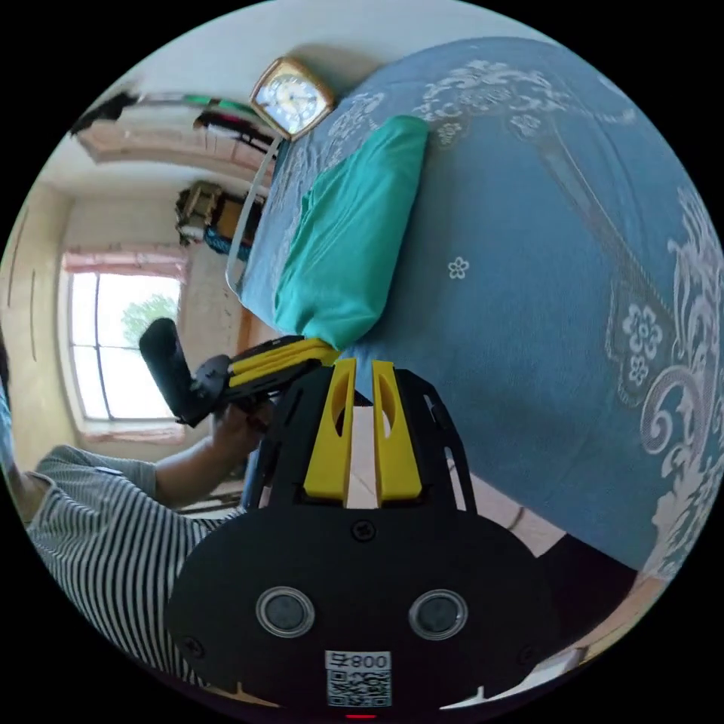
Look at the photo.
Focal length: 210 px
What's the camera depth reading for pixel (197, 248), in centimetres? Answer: 245.1 cm
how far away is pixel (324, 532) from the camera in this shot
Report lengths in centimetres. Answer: 4.4 cm
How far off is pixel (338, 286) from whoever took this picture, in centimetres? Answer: 29.3 cm
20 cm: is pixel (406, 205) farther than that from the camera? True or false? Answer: true
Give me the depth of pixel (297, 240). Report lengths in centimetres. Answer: 45.7 cm
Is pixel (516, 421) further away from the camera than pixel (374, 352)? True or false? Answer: false
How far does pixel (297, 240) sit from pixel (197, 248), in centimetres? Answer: 359.8 cm
